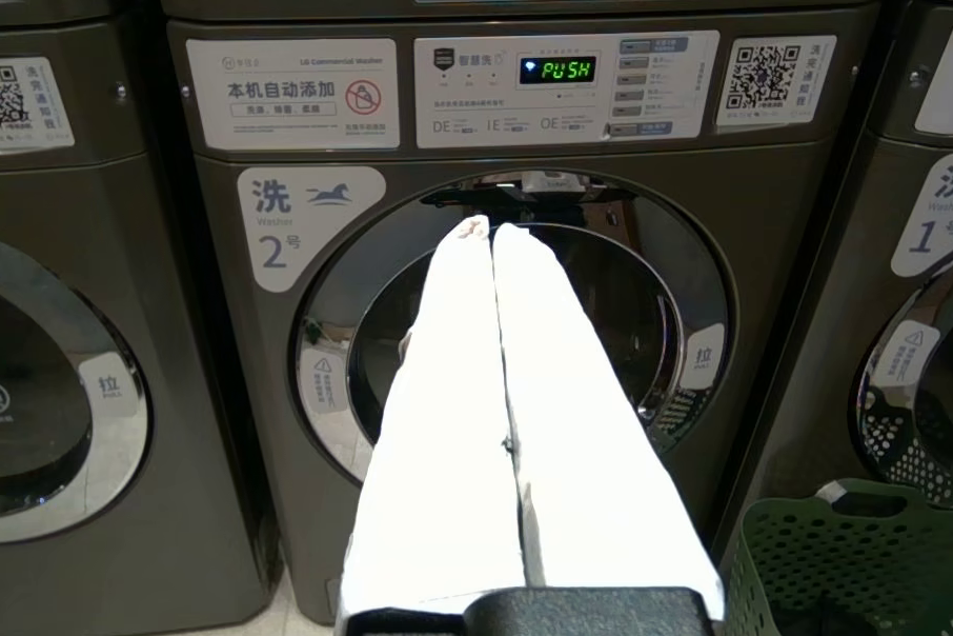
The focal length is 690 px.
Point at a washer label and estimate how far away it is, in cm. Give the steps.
Position in the image: (293, 93)
Edges: (196, 95), (398, 93)
Span in pixels = sqrt((398 - 196)^2 + (95 - 93)^2) = 202 px
Real span: about 18.8 cm
Depth = focal length * real span / span in pixels = 690 * 18.8 / 202 = 64.2 cm
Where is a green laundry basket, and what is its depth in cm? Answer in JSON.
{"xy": [919, 570], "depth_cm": 103.8}
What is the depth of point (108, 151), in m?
0.68
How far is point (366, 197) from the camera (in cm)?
70.0
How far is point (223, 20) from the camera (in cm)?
60.1
